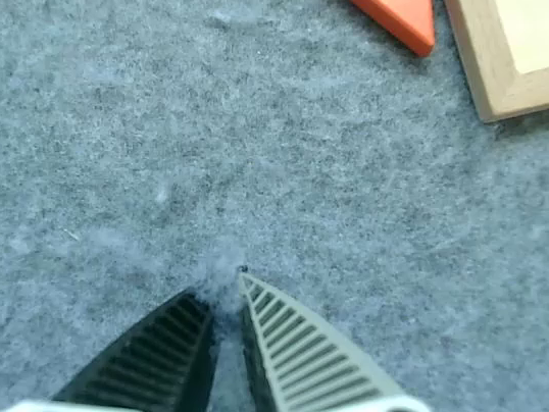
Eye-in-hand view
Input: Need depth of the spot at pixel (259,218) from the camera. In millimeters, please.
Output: The camera is 133 mm from the spot at pixel (259,218).
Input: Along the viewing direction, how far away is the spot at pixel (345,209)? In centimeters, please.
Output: Its depth is about 13.2 cm.
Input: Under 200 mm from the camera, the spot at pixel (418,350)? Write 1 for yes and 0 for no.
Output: 1
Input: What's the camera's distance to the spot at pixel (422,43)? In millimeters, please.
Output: The camera is 129 mm from the spot at pixel (422,43).
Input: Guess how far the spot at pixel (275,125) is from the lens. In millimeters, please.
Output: Around 135 mm.
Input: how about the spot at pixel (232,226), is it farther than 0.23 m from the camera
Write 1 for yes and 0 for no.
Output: 0
